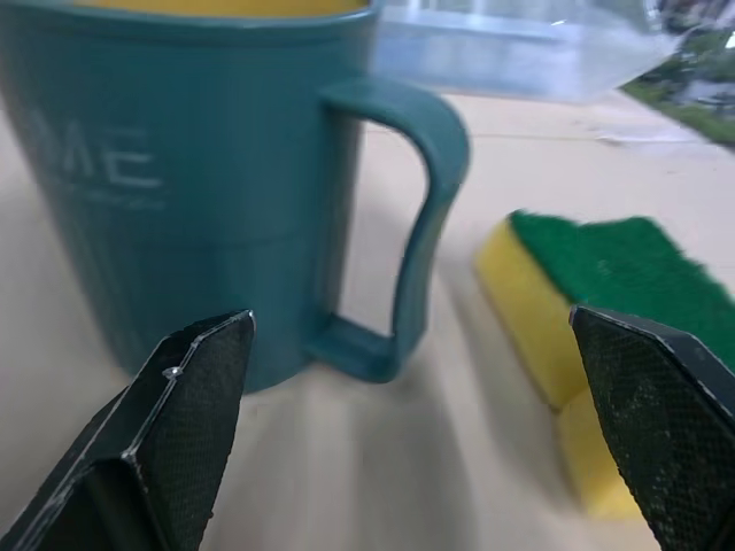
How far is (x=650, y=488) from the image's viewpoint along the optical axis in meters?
0.071

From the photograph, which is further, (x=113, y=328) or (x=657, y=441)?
(x=113, y=328)

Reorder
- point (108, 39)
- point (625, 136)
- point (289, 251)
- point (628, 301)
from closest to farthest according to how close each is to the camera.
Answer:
point (108, 39)
point (289, 251)
point (628, 301)
point (625, 136)

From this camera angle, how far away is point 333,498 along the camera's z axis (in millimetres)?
104

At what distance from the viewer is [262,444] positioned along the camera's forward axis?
0.113 m

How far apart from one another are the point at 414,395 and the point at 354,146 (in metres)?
0.072

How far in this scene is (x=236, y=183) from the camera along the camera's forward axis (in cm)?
8.6

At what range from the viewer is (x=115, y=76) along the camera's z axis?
71mm

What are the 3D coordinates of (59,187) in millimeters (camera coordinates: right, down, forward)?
(-59, -17, 88)

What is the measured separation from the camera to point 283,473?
0.108m

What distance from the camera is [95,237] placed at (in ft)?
0.307

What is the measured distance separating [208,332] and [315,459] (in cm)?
5.1

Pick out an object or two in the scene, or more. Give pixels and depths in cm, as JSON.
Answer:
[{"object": "mug", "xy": [194, 185], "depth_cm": 8.4}]

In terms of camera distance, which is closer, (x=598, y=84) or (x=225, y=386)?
(x=225, y=386)

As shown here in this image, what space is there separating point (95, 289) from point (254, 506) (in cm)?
6.4

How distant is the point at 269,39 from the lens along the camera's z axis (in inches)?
2.85

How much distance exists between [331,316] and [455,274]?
0.064 meters

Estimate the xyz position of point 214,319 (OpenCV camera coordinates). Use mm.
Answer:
(-27, 8, 84)
